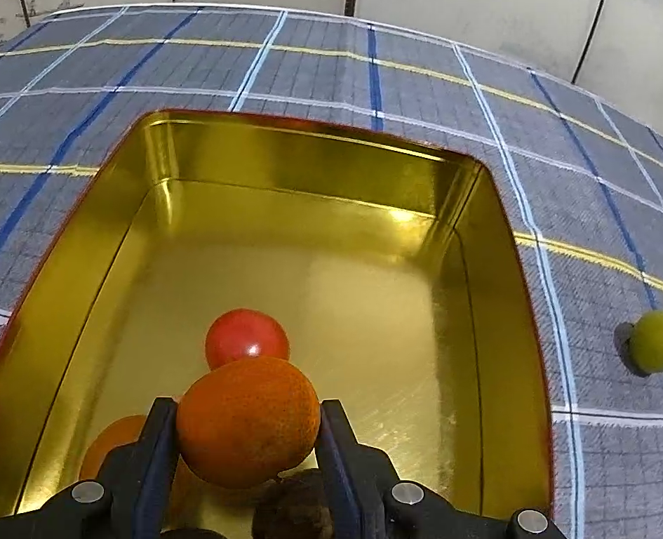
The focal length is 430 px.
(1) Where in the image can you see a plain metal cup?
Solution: Not in the image
(2) In this picture, how far from the camera is the point at (x=564, y=460), in cm? No need to be exact. Write numbers in words.
Solution: Seventeen centimetres
(3) Point to the gold-lined tin.
Solution: (x=489, y=243)
(4) How long would a straight line from the red fruit at (x=247, y=340) to the point at (x=475, y=234) be, in cm? No need to be exact. Write numbers in words.
Solution: Thirteen centimetres
